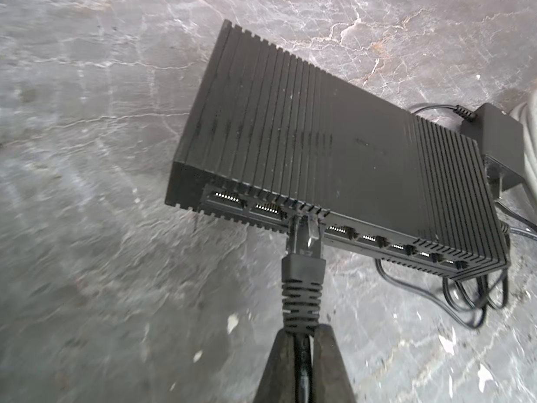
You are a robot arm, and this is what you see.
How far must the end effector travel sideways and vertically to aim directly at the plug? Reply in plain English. That's 1 mm right and 25 mm up.
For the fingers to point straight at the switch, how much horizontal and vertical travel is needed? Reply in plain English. Move 16 mm right and 47 mm up to align with the switch.
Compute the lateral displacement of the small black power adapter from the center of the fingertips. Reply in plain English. It's 131 mm right.
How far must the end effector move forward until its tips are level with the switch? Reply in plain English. The switch is 48 mm ahead.
